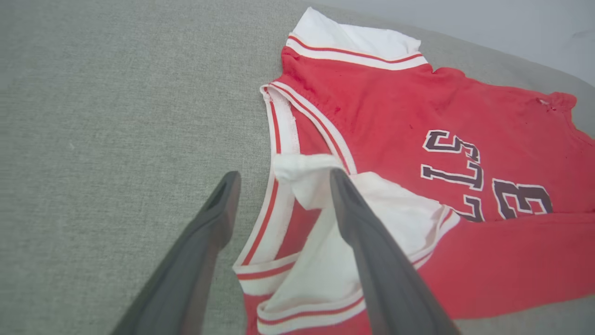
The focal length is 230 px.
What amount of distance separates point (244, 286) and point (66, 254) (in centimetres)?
11.0

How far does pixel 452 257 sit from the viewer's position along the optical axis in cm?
17.2

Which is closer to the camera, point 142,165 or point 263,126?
point 142,165

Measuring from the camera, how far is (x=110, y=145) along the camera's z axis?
0.165 metres

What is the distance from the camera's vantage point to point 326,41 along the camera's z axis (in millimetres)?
244

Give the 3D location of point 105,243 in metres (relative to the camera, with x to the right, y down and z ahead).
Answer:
(-0.119, 0.052, 0.138)

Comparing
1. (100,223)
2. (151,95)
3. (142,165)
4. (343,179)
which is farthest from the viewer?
(151,95)

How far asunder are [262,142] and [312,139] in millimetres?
42

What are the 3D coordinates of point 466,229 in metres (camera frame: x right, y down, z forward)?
(0.140, 0.057, 0.184)

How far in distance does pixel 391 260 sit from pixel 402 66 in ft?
0.832

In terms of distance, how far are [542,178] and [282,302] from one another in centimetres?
30.9

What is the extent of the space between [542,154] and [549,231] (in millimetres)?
105

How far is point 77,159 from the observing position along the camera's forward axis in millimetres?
156

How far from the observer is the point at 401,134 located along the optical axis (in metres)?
0.218

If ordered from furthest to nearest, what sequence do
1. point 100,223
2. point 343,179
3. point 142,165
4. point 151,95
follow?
point 151,95 → point 142,165 → point 100,223 → point 343,179

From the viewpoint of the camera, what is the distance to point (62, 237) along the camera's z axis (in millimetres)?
135

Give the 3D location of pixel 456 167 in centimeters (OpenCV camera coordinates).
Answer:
(15.4, 0.7, 21.6)

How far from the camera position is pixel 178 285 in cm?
5.8

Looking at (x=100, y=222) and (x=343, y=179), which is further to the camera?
(x=100, y=222)

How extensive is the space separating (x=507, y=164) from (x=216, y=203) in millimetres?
299

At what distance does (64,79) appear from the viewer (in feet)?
0.601

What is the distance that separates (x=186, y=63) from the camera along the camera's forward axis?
0.213m

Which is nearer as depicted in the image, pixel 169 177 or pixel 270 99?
pixel 169 177
